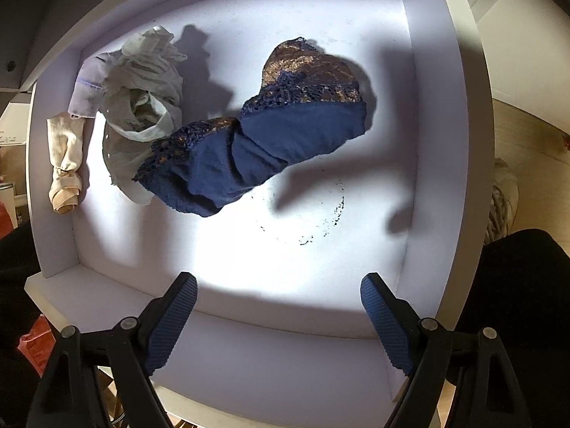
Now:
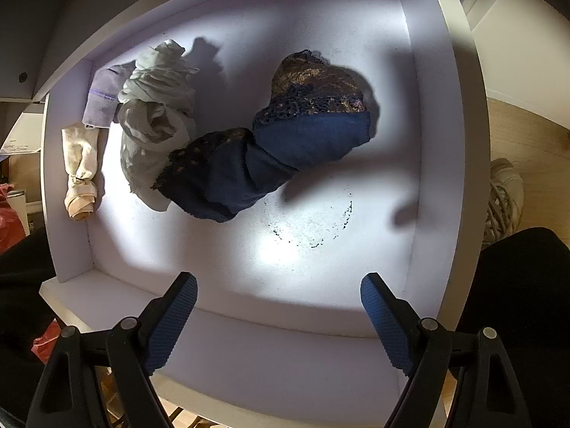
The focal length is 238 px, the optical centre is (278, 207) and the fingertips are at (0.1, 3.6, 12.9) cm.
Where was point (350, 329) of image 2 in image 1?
[341, 330]
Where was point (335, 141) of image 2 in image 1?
[328, 132]
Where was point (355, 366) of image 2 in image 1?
[347, 369]
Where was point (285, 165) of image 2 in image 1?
[273, 156]
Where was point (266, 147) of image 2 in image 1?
[253, 137]
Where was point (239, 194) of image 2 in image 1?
[225, 187]
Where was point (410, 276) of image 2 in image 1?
[404, 277]
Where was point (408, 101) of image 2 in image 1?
[405, 95]
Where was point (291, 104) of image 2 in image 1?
[282, 92]
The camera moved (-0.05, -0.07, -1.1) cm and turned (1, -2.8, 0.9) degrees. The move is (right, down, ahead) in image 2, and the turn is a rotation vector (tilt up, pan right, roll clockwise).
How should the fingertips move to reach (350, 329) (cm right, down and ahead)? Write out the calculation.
In image 1: (341, 330)
Lens distortion: too large to triangulate
Depth ≈ 21.0 cm
Right of the camera ≈ 7.2 cm
Down from the camera ≈ 12.2 cm
From the fingertips = (right, down, depth) - fingertips = (7.2, 12.2, 21.0) - (0.1, 3.6, 12.9) = (7.1, 8.6, 8.1) cm
Between the fingers? no
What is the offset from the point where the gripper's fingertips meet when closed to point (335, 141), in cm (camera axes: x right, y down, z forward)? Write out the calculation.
In image 1: (328, 132)
Lens distortion: small
Corrected for the turn = (328, 132) rotated by (-1, 2.8, -0.9) degrees = (339, 135)
Shift in y = 135 - 141 = -6 px, too small to triangulate
Depth ≈ 15.3 cm
Right of the camera ≈ 3.8 cm
Down from the camera ≈ -4.4 cm
From the fingertips = (right, down, depth) - fingertips = (3.8, -4.4, 15.3) - (0.1, 3.6, 12.9) = (3.7, -8.0, 2.4) cm
Between the fingers? no
